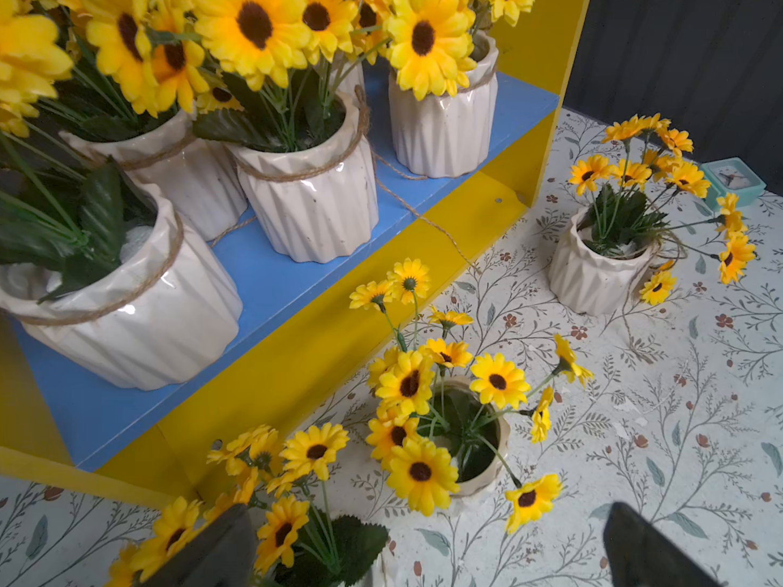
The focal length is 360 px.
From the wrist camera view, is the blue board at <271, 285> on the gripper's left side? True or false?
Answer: True
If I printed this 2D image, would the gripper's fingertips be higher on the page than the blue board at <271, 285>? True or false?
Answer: False
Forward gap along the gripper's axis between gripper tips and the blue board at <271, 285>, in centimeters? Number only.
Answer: 17.8
